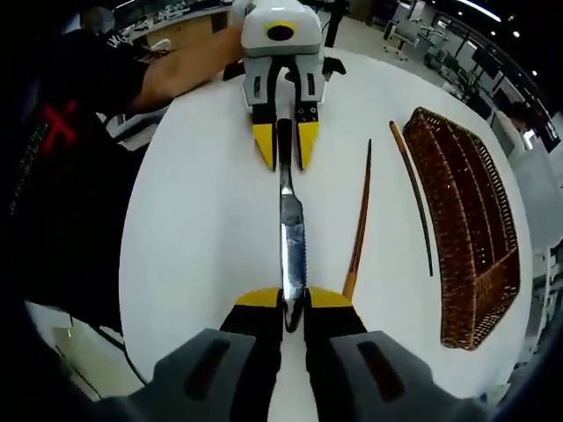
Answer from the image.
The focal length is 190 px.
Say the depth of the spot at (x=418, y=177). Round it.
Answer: 22 cm
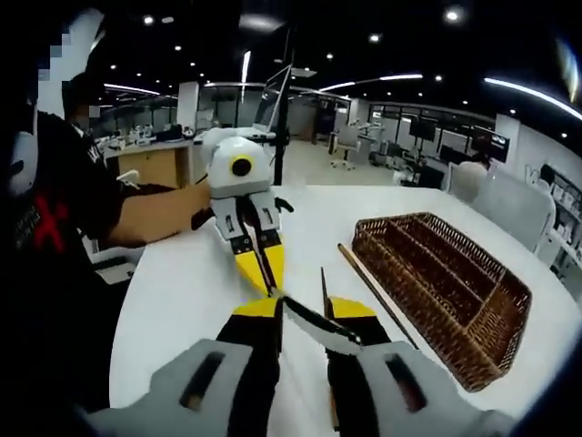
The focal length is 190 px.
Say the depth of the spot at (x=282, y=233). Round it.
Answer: 37 cm
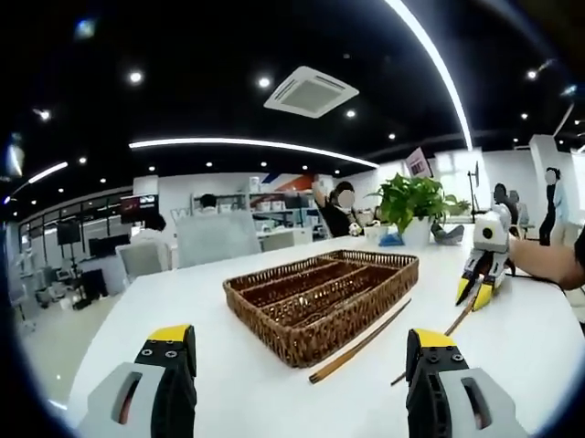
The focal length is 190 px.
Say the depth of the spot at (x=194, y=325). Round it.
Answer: 27 cm
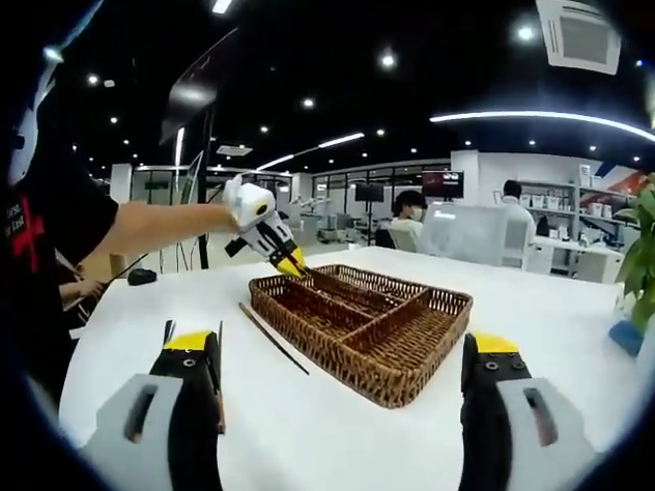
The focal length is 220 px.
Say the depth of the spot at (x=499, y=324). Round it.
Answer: 30 cm
